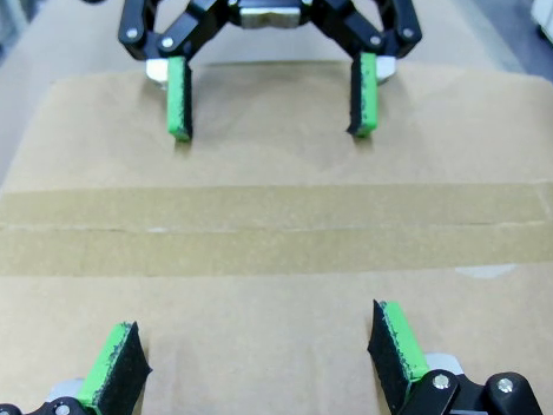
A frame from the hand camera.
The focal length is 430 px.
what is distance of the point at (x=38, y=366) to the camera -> Approximately 0.150 meters.
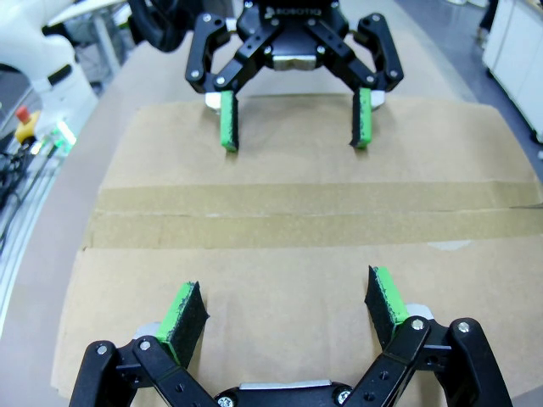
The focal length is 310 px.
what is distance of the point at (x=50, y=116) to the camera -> Approximately 0.528 meters.
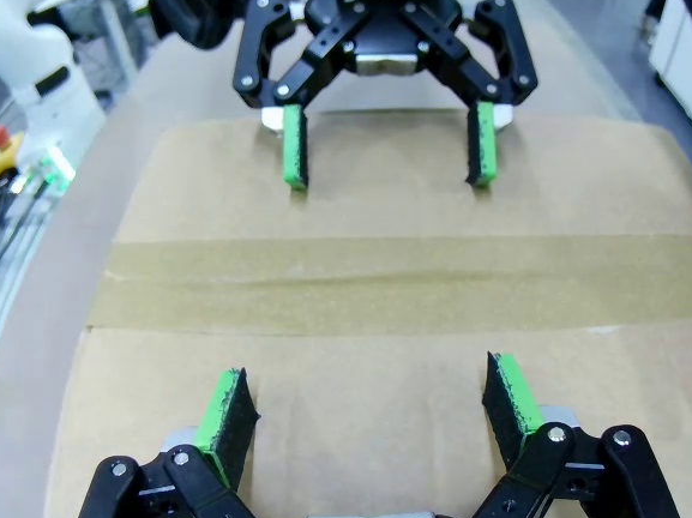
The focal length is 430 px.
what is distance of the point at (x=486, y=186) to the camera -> Approximately 0.220 meters.
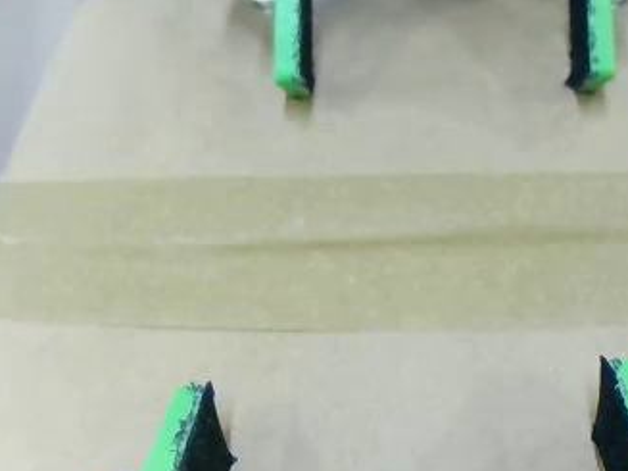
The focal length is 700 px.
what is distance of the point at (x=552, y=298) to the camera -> Approximately 0.179 meters.
